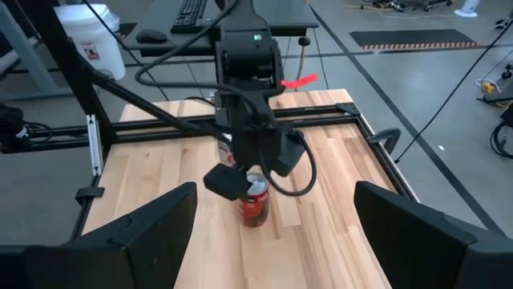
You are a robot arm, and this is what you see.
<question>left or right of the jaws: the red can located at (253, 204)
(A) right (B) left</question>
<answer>(B) left</answer>
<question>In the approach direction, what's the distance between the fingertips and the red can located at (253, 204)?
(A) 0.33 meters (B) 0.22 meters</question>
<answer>(A) 0.33 meters</answer>
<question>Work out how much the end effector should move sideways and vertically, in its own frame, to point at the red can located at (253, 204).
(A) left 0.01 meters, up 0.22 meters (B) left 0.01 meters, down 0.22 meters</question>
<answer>(B) left 0.01 meters, down 0.22 meters</answer>
